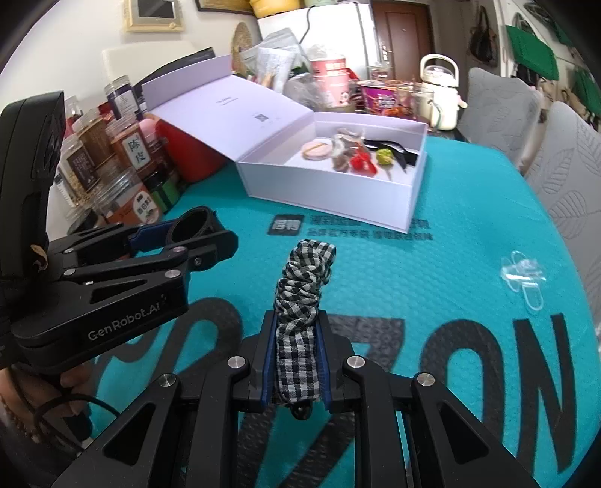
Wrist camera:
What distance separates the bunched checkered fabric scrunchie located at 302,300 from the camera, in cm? 10.6
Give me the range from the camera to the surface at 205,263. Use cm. 12.6
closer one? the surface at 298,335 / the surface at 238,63 surface at 298,335
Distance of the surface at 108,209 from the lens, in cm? 24.9
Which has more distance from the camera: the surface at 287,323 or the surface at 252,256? surface at 252,256
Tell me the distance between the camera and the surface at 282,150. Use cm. 35.2
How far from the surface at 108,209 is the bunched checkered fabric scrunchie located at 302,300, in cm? 32.0
